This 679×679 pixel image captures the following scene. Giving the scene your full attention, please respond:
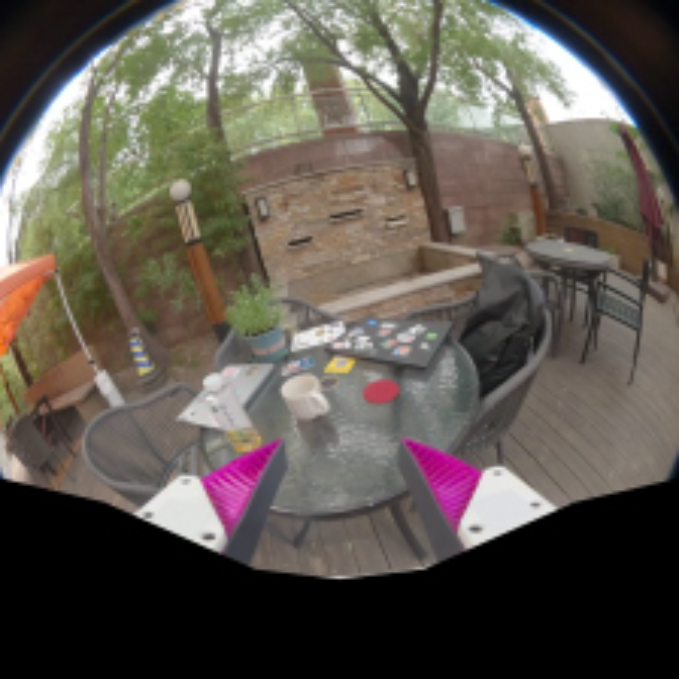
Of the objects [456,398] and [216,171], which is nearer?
[456,398]

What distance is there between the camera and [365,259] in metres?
3.686

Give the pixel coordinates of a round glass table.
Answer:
(359,456)

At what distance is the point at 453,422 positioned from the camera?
19.81 inches

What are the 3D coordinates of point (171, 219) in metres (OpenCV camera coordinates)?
(-1.937, -1.348, 2.324)

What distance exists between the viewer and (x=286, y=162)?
2.871 metres

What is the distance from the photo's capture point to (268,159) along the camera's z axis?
278.9cm

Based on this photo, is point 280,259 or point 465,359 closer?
point 465,359

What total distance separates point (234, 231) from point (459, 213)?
3.286 m

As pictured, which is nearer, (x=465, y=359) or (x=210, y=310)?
(x=465, y=359)

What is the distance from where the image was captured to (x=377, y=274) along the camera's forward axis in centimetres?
381.1

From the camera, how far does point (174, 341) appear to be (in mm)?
2938

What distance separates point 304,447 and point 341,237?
3.356m

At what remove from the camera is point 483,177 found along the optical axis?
3354mm

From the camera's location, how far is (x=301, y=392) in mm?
661

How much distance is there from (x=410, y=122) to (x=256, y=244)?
2.940m

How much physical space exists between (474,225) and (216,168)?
3866 mm

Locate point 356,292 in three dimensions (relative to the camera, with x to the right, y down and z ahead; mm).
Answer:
(219, -667, 3842)
